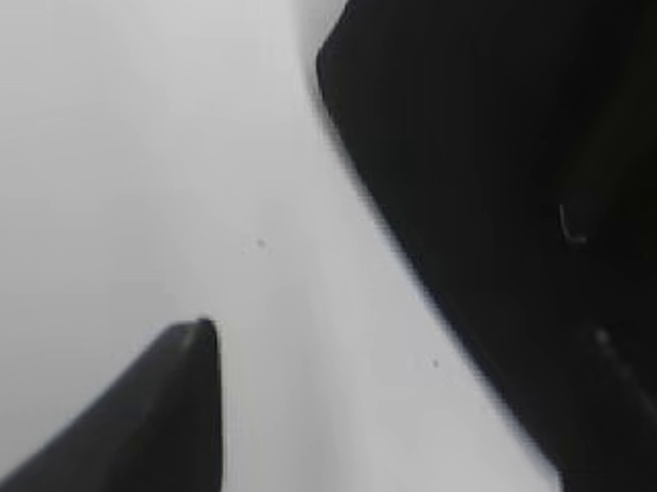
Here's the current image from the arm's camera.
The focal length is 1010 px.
Depth-wise, of point (532, 426) and point (129, 377), the nearer is point (129, 377).
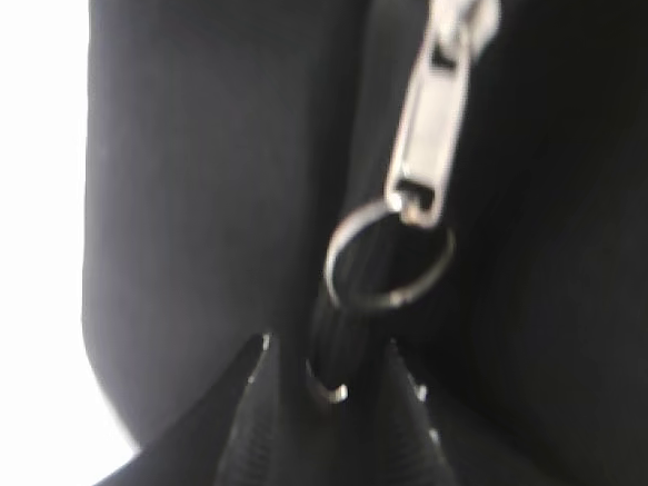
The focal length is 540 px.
Depth-wise, of the zipper at pixel (429, 110) and point (308, 62), the nearer is the zipper at pixel (429, 110).
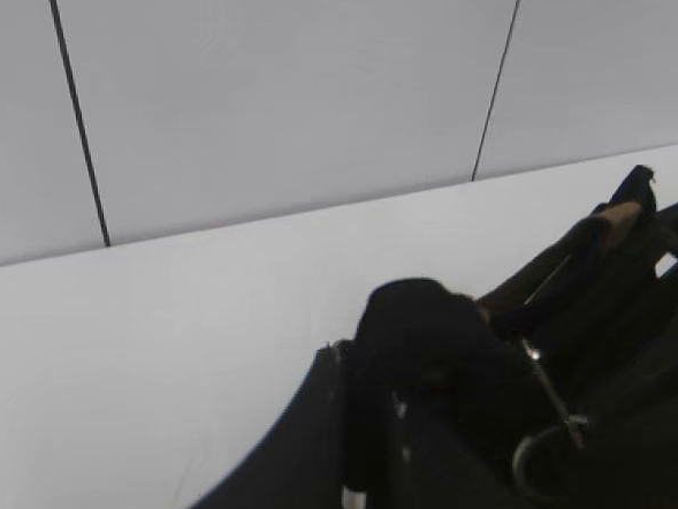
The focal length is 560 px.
Depth-wise, of the grey panelled wall at pixel (268, 96) and point (47, 109), the nearer is point (47, 109).
